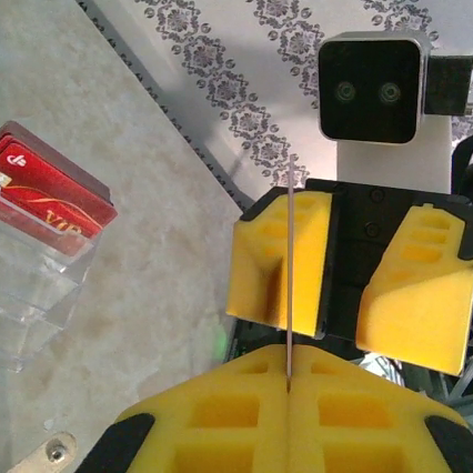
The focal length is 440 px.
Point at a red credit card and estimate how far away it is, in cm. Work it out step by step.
Position in the image: (21, 178)
Edge pixels: (21, 229), (60, 154)
Span in the image = sqrt((60 - 21)^2 + (229 - 154)^2) = 85 px
Physical span ≈ 5.9 cm
Distance = focal length * physical span / span in the image = 440 * 5.9 / 85 = 30.5 cm
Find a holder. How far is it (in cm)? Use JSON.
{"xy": [7, 287], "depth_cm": 31.5}
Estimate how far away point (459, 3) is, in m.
0.582
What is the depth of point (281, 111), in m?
0.684
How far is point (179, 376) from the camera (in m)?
0.431
